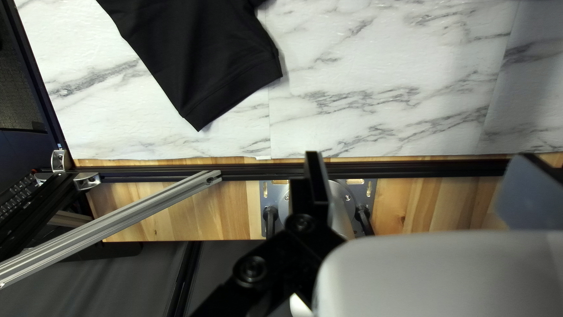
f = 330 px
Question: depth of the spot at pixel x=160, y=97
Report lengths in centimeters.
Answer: ~45.6 centimeters

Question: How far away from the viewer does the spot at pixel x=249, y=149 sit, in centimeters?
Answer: ~49.7 centimeters

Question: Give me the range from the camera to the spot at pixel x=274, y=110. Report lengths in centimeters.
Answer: ~46.8 centimeters

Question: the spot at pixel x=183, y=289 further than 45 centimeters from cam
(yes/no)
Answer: yes

